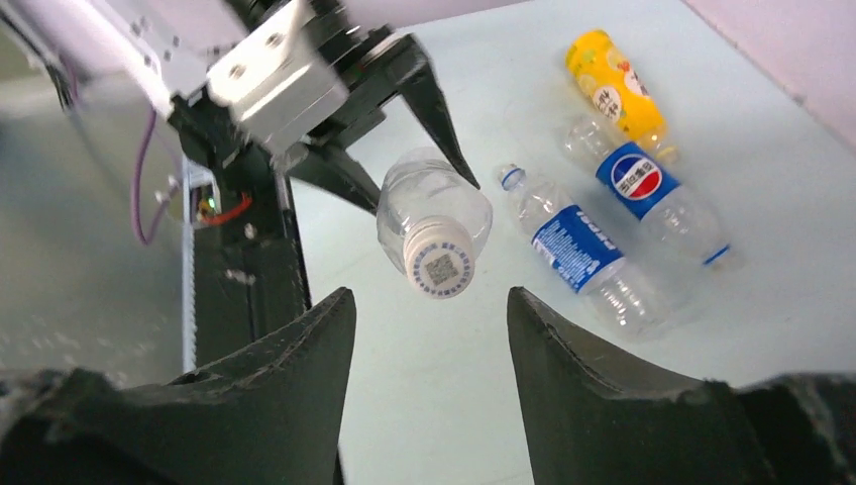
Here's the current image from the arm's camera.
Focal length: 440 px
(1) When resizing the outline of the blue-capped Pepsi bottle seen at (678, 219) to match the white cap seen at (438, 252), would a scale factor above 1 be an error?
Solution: yes
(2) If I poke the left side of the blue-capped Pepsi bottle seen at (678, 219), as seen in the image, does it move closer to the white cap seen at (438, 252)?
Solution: no
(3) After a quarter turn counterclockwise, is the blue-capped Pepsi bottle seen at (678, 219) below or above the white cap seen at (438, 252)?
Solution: above
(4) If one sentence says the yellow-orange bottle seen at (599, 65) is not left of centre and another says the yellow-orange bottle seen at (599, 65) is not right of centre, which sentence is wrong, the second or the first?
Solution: the second
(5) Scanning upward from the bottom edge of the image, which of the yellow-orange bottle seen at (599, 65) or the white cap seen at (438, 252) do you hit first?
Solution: the white cap
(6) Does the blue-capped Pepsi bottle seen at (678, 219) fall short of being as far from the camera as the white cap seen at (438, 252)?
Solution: no
